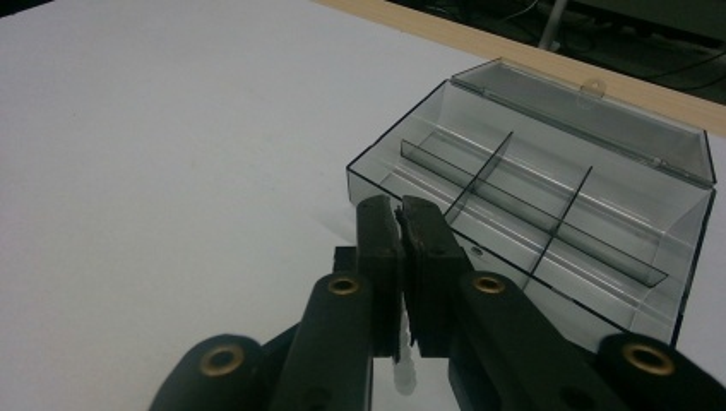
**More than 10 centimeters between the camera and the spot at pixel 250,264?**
Yep.

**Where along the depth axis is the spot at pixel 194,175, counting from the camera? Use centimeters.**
Depth: 28.6 centimeters.

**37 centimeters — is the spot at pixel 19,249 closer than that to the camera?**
Yep.

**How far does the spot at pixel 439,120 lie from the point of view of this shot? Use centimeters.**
31.1 centimeters or so.

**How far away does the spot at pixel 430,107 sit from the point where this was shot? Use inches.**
That's 11.2 inches.

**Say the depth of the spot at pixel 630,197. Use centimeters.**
26.1 centimeters, roughly.

